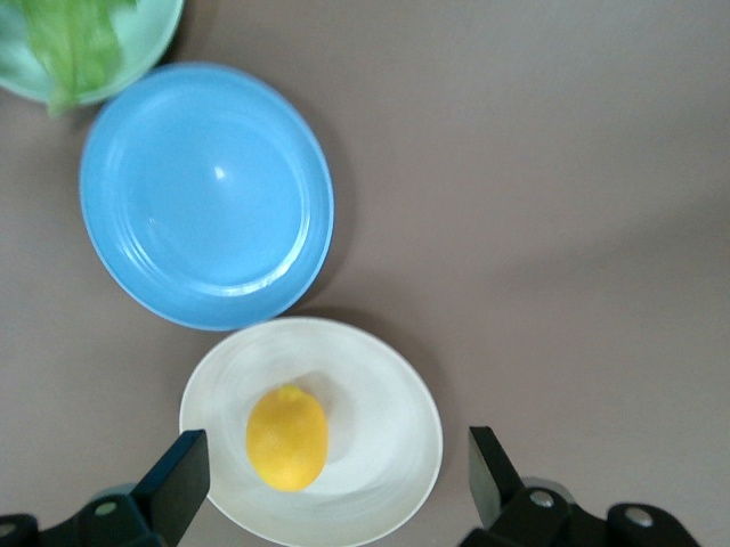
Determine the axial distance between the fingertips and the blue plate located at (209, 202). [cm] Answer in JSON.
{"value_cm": 19.4}

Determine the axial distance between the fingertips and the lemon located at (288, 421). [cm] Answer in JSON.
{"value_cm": 15.6}

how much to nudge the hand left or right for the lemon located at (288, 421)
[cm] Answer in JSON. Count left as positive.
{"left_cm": 4.7}

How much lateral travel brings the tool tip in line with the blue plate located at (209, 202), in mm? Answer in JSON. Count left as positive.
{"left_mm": 112}

